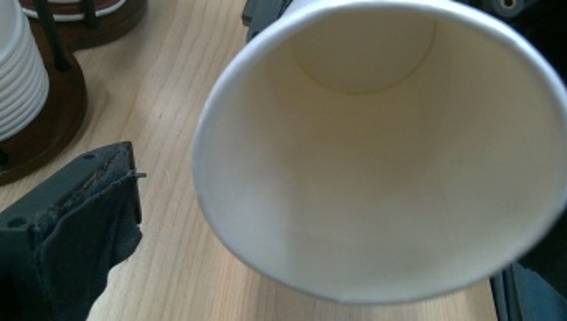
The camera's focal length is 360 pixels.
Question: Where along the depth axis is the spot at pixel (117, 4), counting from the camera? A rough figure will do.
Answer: Approximately 23 cm.

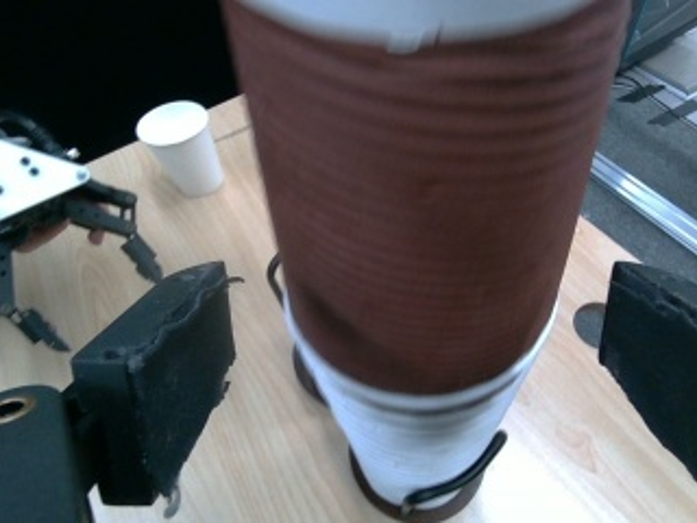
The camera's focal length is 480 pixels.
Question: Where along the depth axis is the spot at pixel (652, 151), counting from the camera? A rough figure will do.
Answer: Approximately 143 cm.

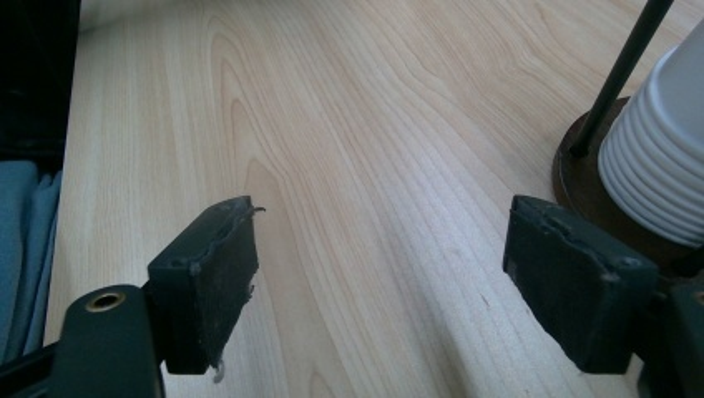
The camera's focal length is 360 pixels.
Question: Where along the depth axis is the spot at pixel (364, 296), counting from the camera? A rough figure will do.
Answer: Approximately 17 cm.

